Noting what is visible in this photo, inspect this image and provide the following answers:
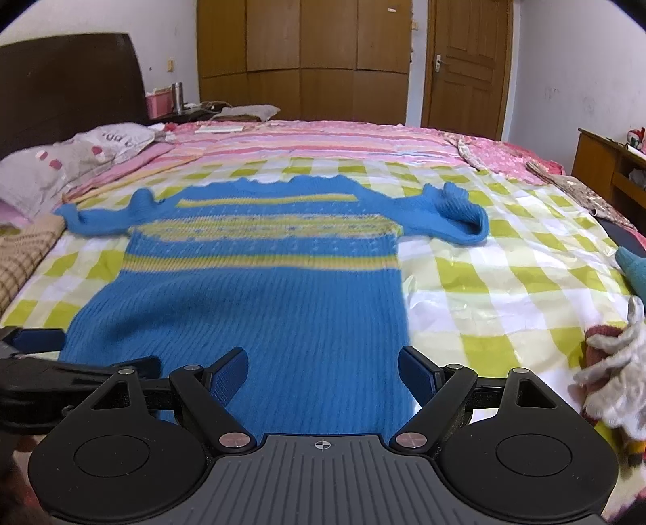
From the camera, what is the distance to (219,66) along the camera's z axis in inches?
73.09

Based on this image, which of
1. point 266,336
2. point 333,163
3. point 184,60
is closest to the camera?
point 266,336

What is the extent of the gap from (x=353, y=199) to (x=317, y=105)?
2042 mm

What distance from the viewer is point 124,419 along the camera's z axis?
5.5 cm

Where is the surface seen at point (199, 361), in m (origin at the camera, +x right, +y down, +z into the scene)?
(-0.097, 0.064, 0.214)

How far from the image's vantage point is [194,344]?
0.743ft

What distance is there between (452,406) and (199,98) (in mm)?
2704

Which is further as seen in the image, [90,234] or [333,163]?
[333,163]

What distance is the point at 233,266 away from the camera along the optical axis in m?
0.303

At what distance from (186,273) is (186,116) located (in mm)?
1490

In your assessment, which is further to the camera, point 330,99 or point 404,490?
point 330,99

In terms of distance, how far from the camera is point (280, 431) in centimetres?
17.6

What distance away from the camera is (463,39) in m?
1.957

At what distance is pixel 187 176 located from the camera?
591mm

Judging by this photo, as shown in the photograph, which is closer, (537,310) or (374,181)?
(537,310)

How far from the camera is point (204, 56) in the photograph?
1.792 metres

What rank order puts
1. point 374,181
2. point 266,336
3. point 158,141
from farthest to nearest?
1. point 158,141
2. point 374,181
3. point 266,336

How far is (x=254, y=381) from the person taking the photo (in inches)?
8.04

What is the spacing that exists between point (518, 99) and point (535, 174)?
2398 millimetres

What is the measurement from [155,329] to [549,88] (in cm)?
304.4

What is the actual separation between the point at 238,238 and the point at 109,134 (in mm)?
801

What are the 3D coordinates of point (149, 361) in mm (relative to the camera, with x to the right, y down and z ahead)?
(-109, 52, 162)

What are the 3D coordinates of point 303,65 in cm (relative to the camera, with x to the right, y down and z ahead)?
(-15.8, -161.8, 186.4)
